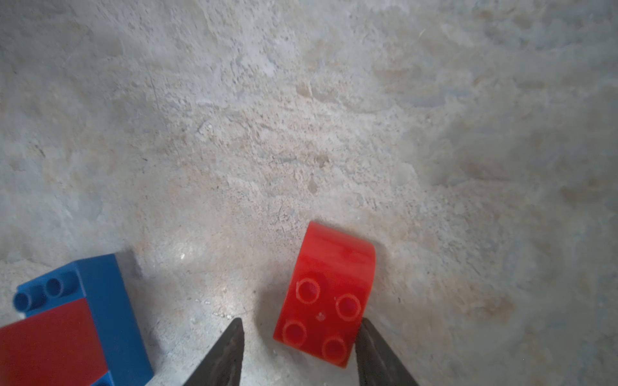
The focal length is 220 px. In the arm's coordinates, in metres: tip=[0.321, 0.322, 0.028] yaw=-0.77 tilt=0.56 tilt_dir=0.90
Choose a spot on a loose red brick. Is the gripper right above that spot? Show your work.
Loose red brick: at (326, 294)
Going straight down, the gripper lands at: (301, 327)
Gap right in the picture ≈ 0.009 m
Gap up in the picture ≈ 0.016 m
Picture right, in the arm's axes = (cos(yaw), sin(yaw)) = (cos(-0.77), sin(-0.77)) = (0.718, -0.696)
Picture up, in the arm's axes = (-sin(yaw), cos(yaw)) = (0.696, 0.718)
Move = gap right × picture right + gap up × picture up = 0.009 × (0.718, -0.696) + 0.016 × (0.696, 0.718) = (0.018, 0.005) m
Target = tip + move = (0.321, 0.322) + (0.018, 0.005) = (0.339, 0.327) m
Length of the move = √(0.018² + 0.005²) = 0.019 m
Lined up (within 0.02 m)? 0.019 < 0.02, so yes
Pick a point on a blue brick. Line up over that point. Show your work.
Blue brick: at (100, 294)
Going straight down, the gripper lands at: (301, 327)
Gap right in the picture ≈ -0.095 m
Gap up in the picture ≈ 0.011 m
Picture right, in the arm's axes = (cos(yaw), sin(yaw)) = (cos(-0.77), sin(-0.77)) = (0.718, -0.696)
Picture up, in the arm's axes = (-sin(yaw), cos(yaw)) = (0.696, 0.718)
Move = gap right × picture right + gap up × picture up = -0.095 × (0.718, -0.696) + 0.011 × (0.696, 0.718) = (-0.061, 0.074) m
Target = tip + move = (0.321, 0.322) + (-0.061, 0.074) = (0.260, 0.396) m
Length of the move = √((-0.061)² + 0.074²) = 0.096 m
Lined up before the move (within 0.02 m)? 0.096 ≥ 0.02, so no
